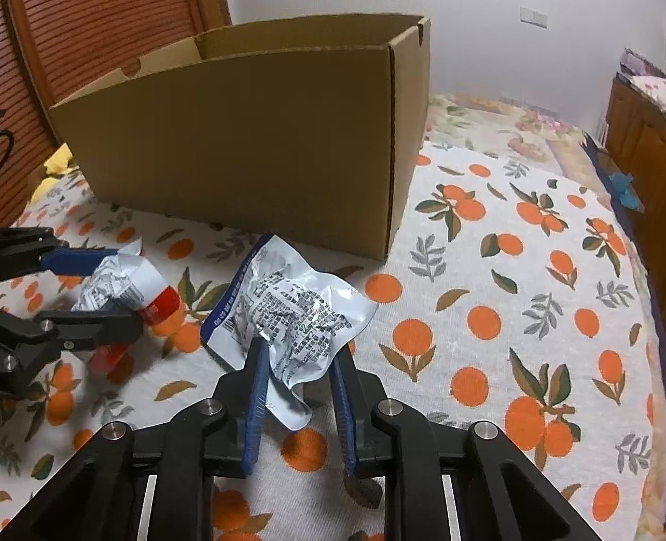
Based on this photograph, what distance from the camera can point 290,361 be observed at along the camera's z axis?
0.357 ft

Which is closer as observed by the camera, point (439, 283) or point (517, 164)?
point (439, 283)

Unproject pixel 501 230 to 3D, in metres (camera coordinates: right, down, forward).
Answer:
(0.121, -0.027, 0.205)

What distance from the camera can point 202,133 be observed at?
15.7cm

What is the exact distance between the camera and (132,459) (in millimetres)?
55

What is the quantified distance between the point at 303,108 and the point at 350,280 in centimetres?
9.8

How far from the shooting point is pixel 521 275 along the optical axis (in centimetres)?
17.8

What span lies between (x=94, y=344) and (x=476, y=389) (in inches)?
7.00

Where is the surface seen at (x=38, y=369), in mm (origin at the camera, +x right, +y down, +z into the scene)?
(-116, 42, 82)

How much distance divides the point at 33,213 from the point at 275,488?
45.1cm

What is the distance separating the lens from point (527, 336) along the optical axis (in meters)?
0.150

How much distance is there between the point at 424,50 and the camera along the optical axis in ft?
0.669

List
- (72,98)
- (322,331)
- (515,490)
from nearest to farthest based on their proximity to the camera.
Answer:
(515,490) → (322,331) → (72,98)

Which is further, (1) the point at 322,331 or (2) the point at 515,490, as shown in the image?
(1) the point at 322,331

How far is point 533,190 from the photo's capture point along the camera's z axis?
23.5 centimetres

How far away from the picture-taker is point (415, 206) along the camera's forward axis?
0.226 m

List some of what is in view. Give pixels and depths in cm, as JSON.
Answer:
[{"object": "cardboard box", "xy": [253, 147], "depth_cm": 15.5}, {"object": "bed sheet", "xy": [512, 333], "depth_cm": 15.3}]

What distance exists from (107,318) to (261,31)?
0.357 metres
